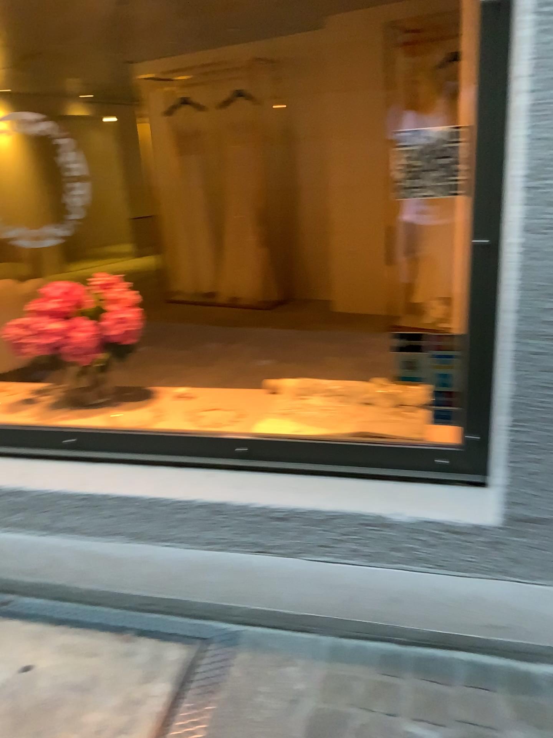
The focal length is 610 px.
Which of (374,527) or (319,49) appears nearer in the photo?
(374,527)

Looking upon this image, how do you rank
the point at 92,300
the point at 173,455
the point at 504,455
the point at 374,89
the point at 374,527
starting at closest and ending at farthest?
the point at 504,455 < the point at 374,527 < the point at 173,455 < the point at 92,300 < the point at 374,89

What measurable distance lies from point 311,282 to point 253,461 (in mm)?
2858

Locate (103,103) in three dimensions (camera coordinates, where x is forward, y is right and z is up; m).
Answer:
(4.55, -1.27, 1.90)

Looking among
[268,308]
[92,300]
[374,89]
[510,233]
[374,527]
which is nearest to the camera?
[510,233]

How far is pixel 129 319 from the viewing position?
6.50 ft

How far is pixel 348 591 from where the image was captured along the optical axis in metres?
1.56

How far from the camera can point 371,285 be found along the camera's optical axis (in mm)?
4336

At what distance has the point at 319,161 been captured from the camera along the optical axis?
4160 millimetres

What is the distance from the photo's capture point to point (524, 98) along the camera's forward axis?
116cm

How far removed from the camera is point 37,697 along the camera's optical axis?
1.48 m

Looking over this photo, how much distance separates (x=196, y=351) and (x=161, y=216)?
1.19 m

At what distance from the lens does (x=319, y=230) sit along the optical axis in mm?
4293

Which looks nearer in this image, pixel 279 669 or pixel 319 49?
pixel 279 669

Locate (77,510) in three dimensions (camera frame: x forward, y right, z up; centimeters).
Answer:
(172, -55, -42)

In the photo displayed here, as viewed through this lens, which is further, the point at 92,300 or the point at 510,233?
the point at 92,300

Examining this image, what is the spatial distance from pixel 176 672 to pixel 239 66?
150 inches

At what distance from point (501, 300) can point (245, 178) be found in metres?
3.37

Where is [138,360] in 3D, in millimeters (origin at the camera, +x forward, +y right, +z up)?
(4039, -902, 4)

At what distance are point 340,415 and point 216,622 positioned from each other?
26.4 inches

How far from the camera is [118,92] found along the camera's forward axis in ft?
14.7

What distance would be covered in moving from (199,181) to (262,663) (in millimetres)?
3609

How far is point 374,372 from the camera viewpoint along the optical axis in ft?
11.9
